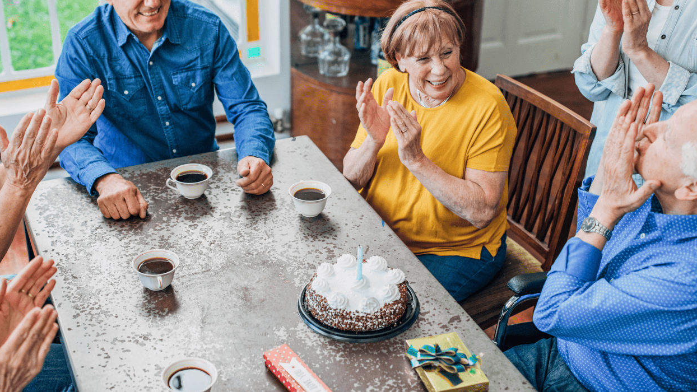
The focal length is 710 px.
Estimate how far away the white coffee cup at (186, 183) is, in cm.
186.3
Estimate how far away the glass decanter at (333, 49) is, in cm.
352.7
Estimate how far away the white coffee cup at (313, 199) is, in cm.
176.2
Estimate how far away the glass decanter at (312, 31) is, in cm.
364.6
